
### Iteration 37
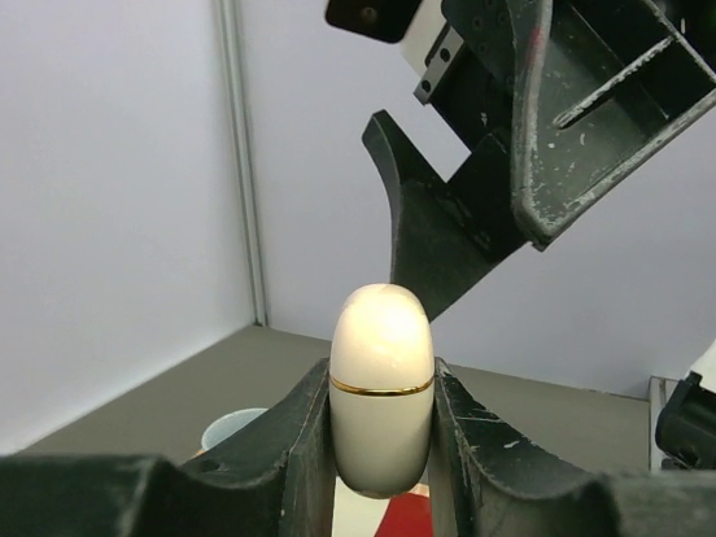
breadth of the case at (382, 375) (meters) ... 0.023

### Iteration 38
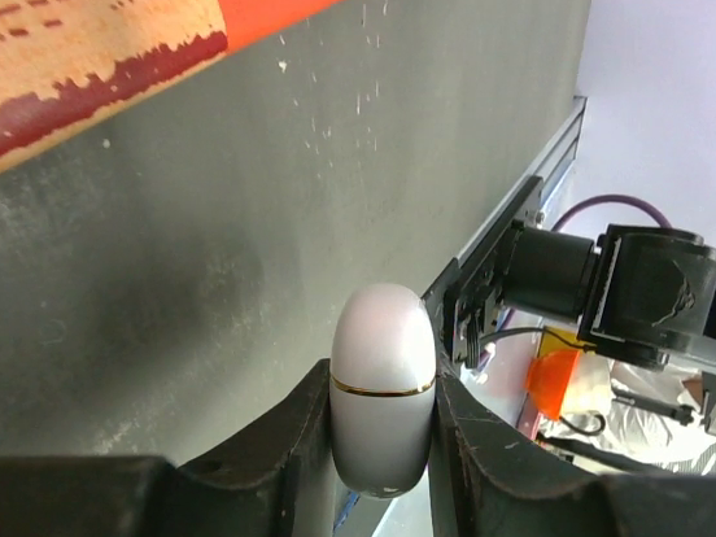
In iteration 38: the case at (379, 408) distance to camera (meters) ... 0.098
